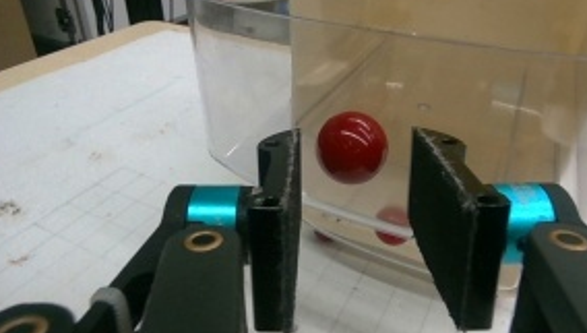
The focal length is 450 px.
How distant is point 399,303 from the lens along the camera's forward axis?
0.231 m

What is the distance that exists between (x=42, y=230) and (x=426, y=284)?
230mm

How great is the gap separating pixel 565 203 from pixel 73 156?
350 millimetres

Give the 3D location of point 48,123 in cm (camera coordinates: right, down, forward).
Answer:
(-21.3, -3.8, 39.6)

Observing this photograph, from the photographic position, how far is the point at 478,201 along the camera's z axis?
0.073 metres

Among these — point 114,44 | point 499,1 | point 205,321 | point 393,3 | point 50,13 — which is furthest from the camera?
point 50,13

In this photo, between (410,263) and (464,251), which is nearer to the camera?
(464,251)

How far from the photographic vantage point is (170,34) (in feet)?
1.967

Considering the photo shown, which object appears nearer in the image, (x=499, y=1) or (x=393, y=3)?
(x=499, y=1)

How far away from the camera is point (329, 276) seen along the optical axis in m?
0.247

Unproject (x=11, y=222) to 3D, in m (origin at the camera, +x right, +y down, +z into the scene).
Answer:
(-0.176, 0.035, 0.287)

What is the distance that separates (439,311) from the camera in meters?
0.227

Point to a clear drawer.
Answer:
(449, 98)

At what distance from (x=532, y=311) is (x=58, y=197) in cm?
30.8

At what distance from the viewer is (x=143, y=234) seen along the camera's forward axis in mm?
277

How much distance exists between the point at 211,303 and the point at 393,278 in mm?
205

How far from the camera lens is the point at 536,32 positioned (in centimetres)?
27.7

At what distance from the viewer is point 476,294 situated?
77mm
